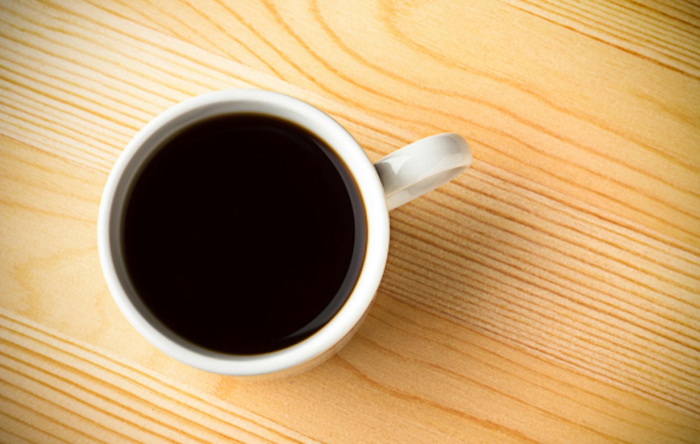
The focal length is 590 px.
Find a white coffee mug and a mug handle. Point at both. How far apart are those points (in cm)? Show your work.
White coffee mug: at (371, 187), depth ≈ 16.3 cm
Mug handle: at (422, 166), depth ≈ 16.2 cm
Offset across the image ≈ 1.5 cm
Depth offset = 16.3 - 16.2 = 0.1 cm
Total distance = sqrt(offset across the image^2 + depth offset^2) = sqrt(1.5^2 + 0.1^2) = 1.5 cm
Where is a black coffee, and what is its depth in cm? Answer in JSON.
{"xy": [244, 234], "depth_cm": 18.5}
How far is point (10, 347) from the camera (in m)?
0.21
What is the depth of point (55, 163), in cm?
21.2
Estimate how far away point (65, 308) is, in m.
0.21
